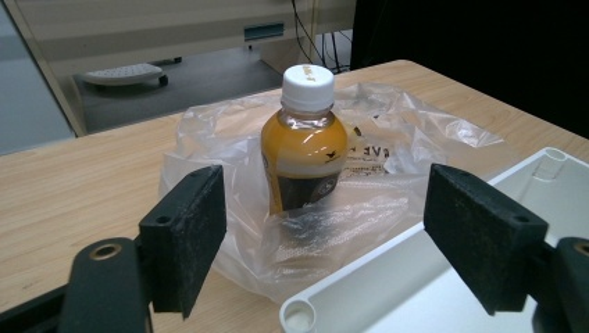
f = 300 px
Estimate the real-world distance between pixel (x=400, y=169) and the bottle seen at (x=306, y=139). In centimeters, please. 19.8 centimeters
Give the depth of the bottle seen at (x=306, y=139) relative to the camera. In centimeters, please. 17.9 centimeters
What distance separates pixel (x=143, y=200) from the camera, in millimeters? 313 millimeters
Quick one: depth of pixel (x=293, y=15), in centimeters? 150.2 centimeters
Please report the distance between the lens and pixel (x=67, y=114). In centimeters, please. 120.6 centimeters
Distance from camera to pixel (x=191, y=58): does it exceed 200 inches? no
